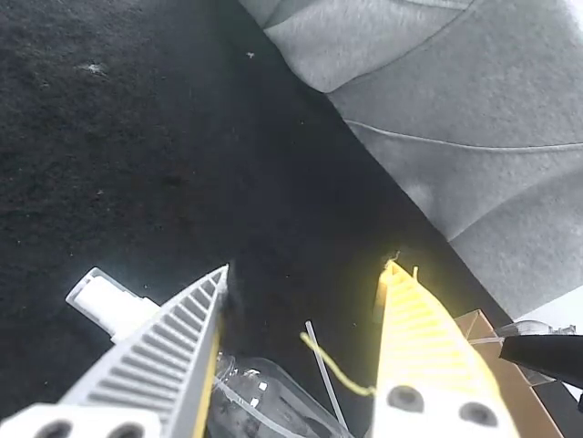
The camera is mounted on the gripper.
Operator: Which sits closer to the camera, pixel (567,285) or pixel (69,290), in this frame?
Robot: pixel (69,290)
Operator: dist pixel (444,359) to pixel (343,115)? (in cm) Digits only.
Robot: 38
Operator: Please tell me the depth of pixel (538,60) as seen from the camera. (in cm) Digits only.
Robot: 31
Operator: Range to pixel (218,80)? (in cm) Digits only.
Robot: 33
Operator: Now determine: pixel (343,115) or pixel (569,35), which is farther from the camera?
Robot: pixel (343,115)
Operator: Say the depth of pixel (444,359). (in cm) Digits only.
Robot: 9
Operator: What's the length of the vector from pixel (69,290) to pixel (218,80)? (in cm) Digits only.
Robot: 21
